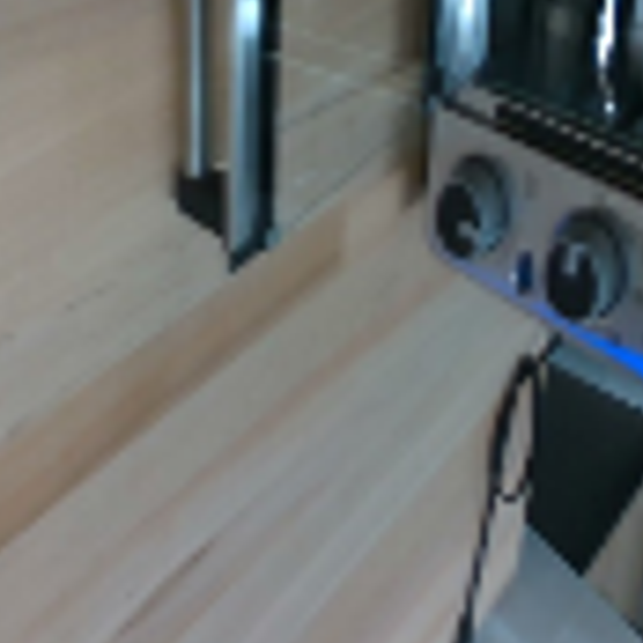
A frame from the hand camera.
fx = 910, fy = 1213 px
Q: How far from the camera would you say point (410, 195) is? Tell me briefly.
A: Somewhere near 22.1 inches.
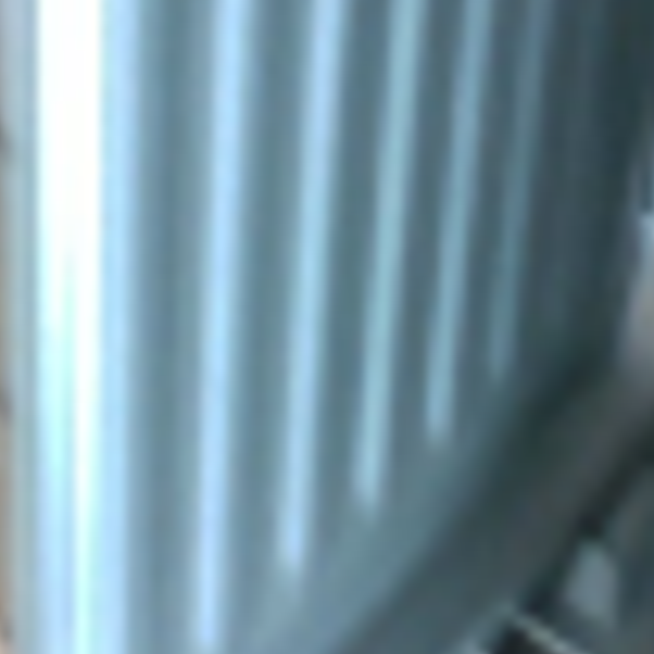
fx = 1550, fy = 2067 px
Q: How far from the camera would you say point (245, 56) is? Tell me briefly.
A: Somewhere near 8.1 inches.
